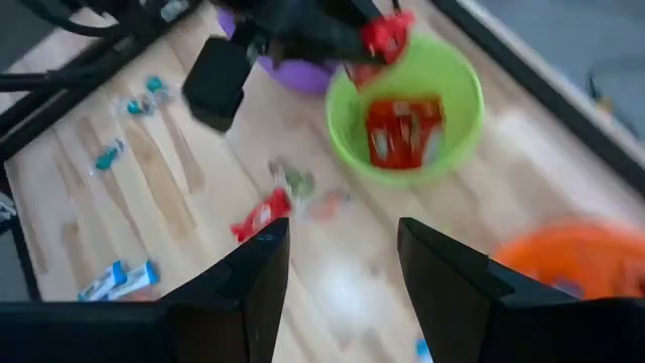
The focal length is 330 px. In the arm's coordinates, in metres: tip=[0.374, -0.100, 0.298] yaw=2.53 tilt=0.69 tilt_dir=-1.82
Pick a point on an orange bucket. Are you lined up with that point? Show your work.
Orange bucket: at (581, 256)
Going straight down, the gripper lands at: (402, 264)
Error right in the picture ≈ 0.158 m
Error up in the picture ≈ 0.003 m
Picture right, in the arm's axes = (cos(yaw), sin(yaw)) = (cos(2.53), sin(2.53)) = (-0.819, 0.574)
Picture up, in the arm's axes = (-sin(yaw), cos(yaw)) = (-0.574, -0.819)
Move = error right · picture right + error up · picture up = 0.158 · (-0.819, 0.574) + 0.003 · (-0.574, -0.819) = (-0.131, 0.088) m
Target = tip + move = (0.374, -0.100) + (-0.131, 0.088) = (0.243, -0.012) m
Length of the move = √((-0.131)² + 0.088²) = 0.158 m
Lined up (within 0.02 m)? 0.158 ≥ 0.02, so no
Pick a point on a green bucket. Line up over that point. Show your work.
Green bucket: at (433, 71)
Going straight down, the gripper lands at: (402, 264)
Error right in the picture ≈ 0.051 m
Error up in the picture ≈ 0.197 m
Picture right, in the arm's axes = (cos(yaw), sin(yaw)) = (cos(2.53), sin(2.53)) = (-0.819, 0.574)
Picture up, in the arm's axes = (-sin(yaw), cos(yaw)) = (-0.574, -0.819)
Move = error right · picture right + error up · picture up = 0.051 · (-0.819, 0.574) + 0.197 · (-0.574, -0.819) = (-0.155, -0.132) m
Target = tip + move = (0.374, -0.100) + (-0.155, -0.132) = (0.219, -0.232) m
Length of the move = √((-0.155)² + (-0.132)²) = 0.204 m
Lined up to begin with (within 0.02 m)? 0.204 ≥ 0.02, so no
